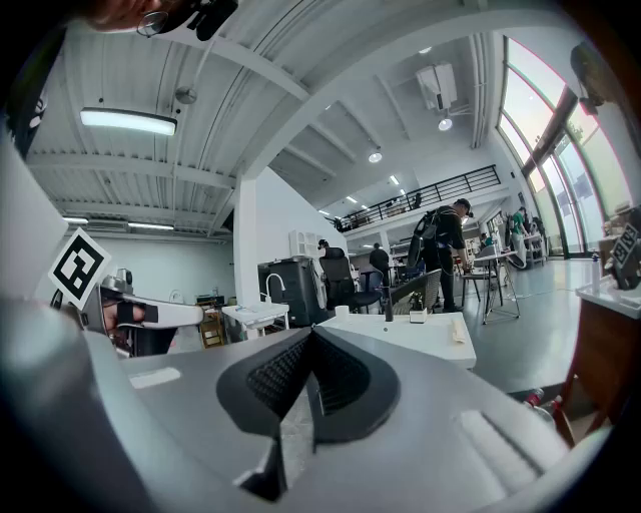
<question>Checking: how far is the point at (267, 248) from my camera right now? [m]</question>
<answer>3.02 m</answer>
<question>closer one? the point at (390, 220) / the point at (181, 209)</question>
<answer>the point at (181, 209)</answer>
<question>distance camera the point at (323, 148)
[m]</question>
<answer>5.74 m</answer>
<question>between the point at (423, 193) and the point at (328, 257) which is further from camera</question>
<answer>the point at (423, 193)</answer>
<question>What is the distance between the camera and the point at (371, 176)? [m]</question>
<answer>6.12 m</answer>
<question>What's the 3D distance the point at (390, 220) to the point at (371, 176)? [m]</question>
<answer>2.19 m</answer>
